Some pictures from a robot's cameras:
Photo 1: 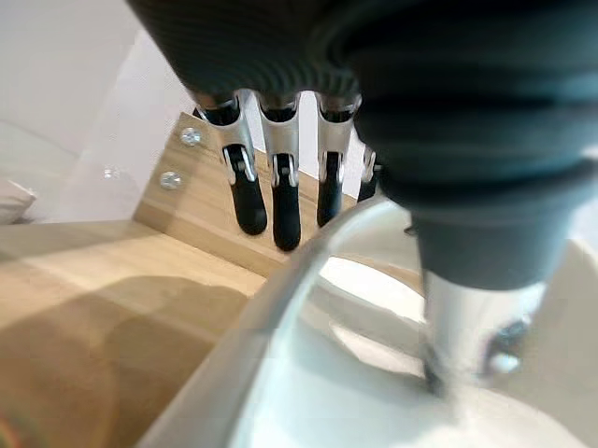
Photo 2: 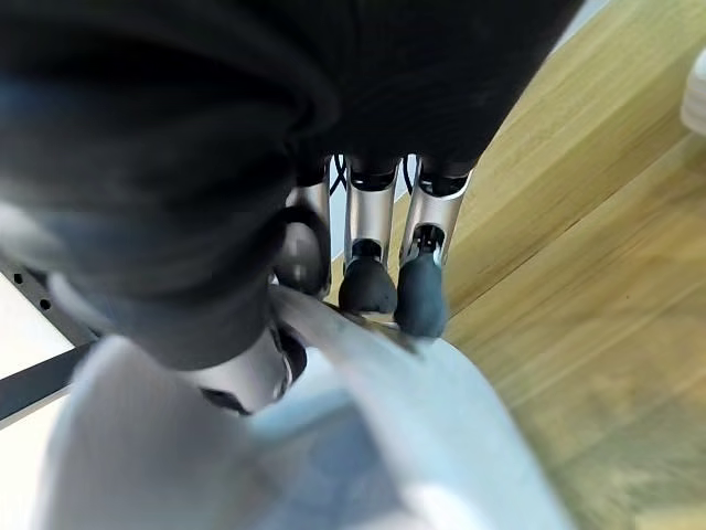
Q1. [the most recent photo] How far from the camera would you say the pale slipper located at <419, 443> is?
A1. Somewhere near 10.3 cm.

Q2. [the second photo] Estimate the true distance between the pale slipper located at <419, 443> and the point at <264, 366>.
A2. Around 5.6 cm.

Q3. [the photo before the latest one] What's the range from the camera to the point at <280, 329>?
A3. Depth: 7.6 cm.

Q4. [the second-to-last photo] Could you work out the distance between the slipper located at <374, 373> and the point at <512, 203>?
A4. About 7.9 cm apart.

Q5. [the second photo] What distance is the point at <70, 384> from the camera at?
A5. I'd estimate 24.8 cm.

